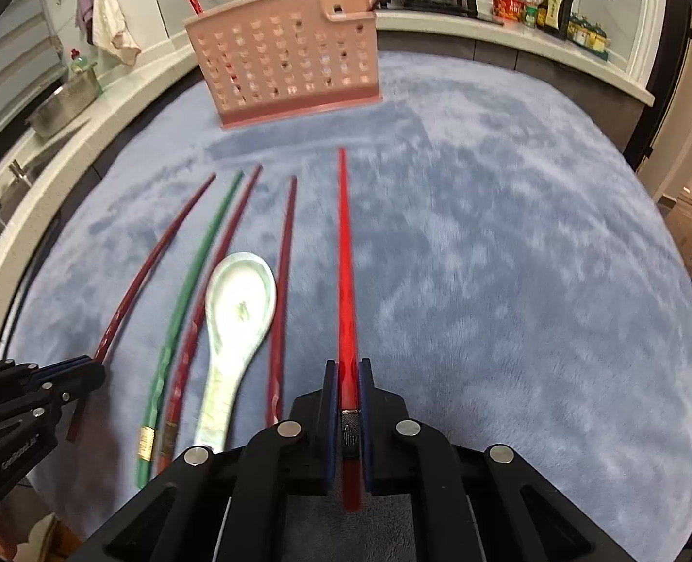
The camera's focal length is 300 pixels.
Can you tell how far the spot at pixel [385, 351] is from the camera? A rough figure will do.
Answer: approximately 0.14 metres
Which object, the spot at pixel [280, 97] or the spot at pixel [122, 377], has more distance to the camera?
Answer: the spot at pixel [280, 97]
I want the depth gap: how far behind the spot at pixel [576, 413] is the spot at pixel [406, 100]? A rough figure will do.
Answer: approximately 0.17 metres
